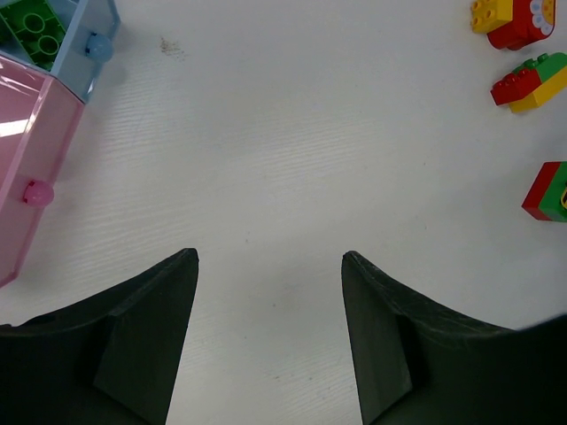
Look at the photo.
- Does the red lego near (512, 88) measure wider than 1 centimeter across?
- Yes.
- Compare the depth of the small green lego near (30, 19) and the red lego near (512, 88). Which is farther?
- Checking the small green lego near (30, 19) against the red lego near (512, 88), the farther from the camera turns out to be the red lego.
- I'm wondering how far the small green lego near (30, 19) is from the red lego near (512, 88).
- The straight-line distance between the red lego near (512, 88) and the small green lego near (30, 19) is 43.6 centimeters.
